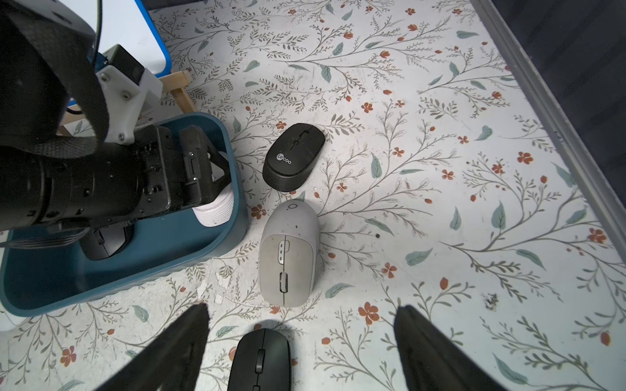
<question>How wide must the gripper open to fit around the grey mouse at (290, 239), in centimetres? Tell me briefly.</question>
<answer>The estimated width of the grey mouse at (290, 239) is 6.0 centimetres.</answer>
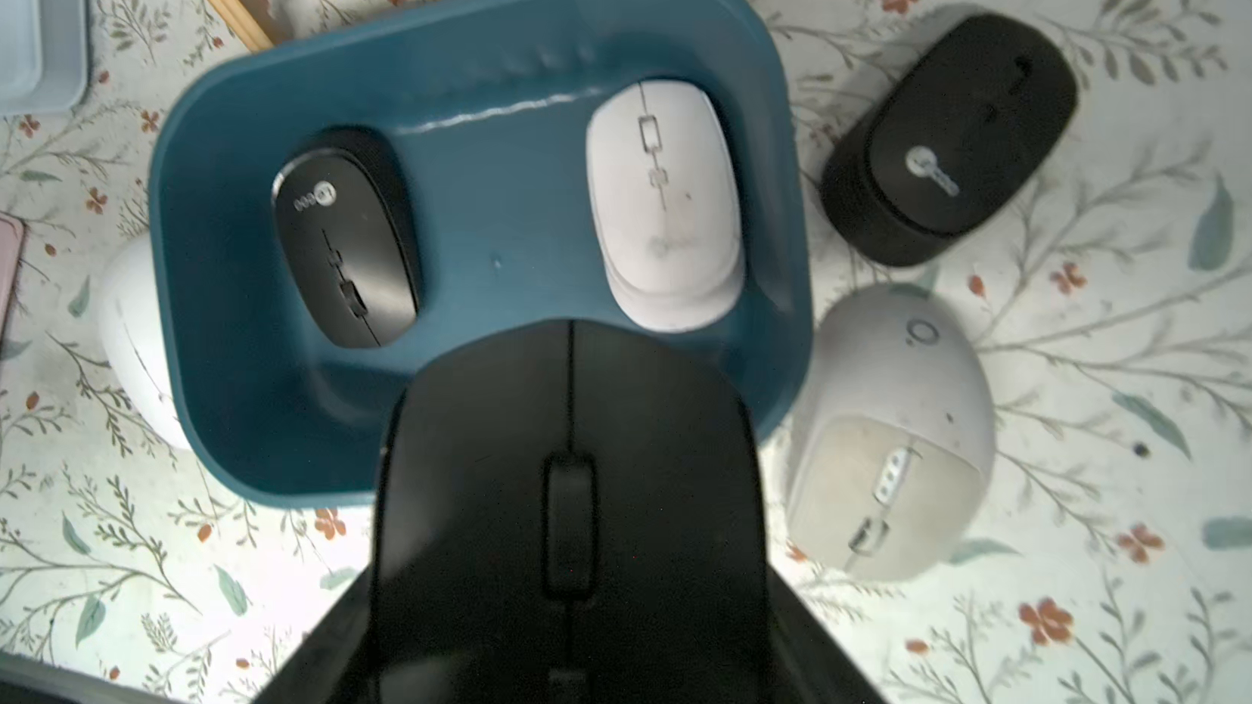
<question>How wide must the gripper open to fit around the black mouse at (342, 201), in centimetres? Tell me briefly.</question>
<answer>The estimated width of the black mouse at (342, 201) is 6.0 centimetres.</answer>
